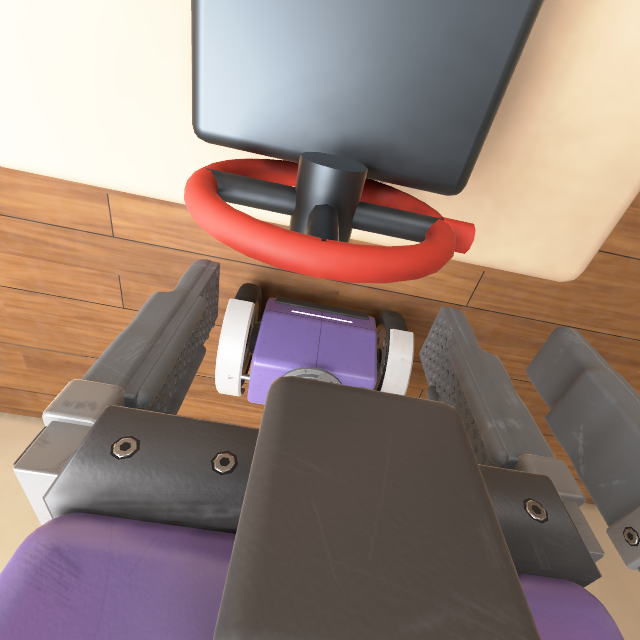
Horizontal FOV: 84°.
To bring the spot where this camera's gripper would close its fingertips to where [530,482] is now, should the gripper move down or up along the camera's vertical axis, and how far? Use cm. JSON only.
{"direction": "down", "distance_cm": 3.8}

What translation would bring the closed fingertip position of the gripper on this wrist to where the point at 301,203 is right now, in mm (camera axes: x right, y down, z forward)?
(-13, -57, 28)

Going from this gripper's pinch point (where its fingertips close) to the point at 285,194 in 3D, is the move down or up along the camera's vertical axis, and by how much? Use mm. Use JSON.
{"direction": "up", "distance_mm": 63}

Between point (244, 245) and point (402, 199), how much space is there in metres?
0.13

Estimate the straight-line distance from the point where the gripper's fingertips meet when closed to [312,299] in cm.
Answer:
109.6

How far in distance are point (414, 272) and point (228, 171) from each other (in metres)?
0.12

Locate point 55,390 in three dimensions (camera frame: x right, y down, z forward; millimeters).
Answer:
(-1169, 312, 1573)

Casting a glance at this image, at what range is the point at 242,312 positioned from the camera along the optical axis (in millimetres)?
971

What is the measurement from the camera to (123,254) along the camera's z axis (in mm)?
1183

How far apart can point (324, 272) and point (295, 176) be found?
12.9 cm

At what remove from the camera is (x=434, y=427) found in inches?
2.08

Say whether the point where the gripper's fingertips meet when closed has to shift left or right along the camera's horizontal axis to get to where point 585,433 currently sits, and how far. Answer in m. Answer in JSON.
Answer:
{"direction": "right", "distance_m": 0.092}

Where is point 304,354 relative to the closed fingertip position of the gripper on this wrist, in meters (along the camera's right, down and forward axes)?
(-0.045, 0.098, 0.814)

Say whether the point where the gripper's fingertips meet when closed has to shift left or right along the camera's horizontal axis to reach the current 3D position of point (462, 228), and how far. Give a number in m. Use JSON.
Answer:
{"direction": "right", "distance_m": 0.076}

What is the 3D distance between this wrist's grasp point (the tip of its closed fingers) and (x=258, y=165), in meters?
0.12

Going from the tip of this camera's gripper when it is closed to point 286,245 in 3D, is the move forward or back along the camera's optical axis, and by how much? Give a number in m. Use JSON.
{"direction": "back", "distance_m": 0.021}

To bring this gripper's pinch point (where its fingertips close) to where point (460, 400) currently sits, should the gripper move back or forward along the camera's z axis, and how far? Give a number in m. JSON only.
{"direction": "back", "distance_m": 0.035}

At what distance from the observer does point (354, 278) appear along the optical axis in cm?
14.3

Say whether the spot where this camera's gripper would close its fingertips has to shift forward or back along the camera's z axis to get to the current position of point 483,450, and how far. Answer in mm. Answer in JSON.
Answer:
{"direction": "back", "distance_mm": 54}

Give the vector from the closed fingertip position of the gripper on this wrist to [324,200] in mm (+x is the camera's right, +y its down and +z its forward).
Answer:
(-1, -56, 21)
